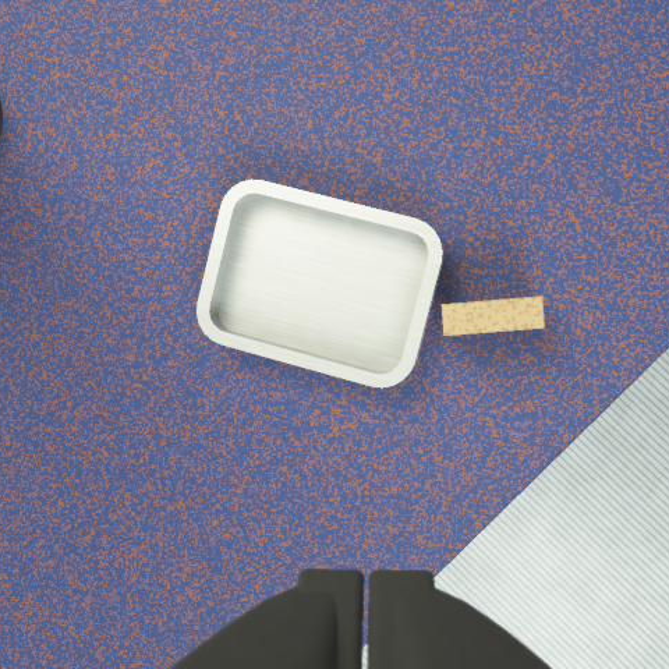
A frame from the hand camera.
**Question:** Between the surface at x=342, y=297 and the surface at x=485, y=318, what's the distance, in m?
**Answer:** 0.092

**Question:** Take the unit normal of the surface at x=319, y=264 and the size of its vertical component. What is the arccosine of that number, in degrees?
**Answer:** 0

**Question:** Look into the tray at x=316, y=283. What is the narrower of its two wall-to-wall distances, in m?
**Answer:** 0.086

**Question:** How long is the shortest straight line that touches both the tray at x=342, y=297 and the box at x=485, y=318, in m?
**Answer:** 0.007

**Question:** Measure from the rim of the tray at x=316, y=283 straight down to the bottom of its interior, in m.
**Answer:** 0.014

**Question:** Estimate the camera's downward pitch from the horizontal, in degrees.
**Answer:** 78

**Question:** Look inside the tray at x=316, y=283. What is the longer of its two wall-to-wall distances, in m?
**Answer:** 0.122

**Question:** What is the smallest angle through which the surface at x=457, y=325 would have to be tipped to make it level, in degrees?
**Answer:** 0

